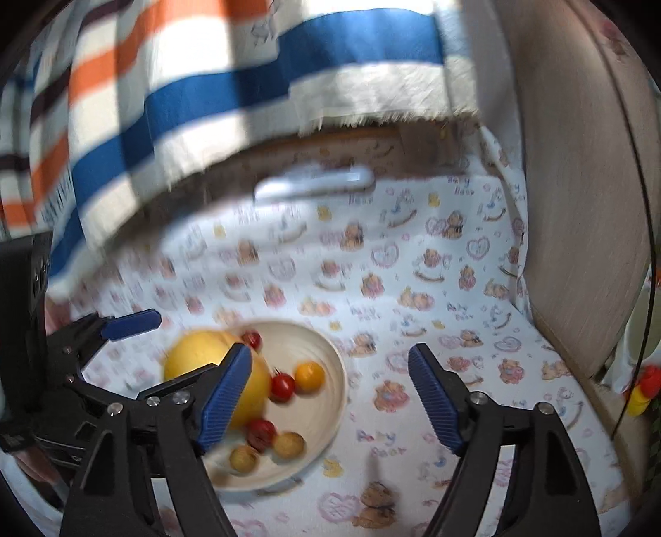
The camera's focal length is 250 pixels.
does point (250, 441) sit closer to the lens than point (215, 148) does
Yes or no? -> yes
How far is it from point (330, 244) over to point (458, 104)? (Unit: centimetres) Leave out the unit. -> 21.1
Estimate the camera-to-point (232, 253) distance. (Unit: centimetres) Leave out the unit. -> 30.3
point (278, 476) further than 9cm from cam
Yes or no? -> yes
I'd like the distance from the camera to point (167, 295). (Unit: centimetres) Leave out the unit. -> 33.3
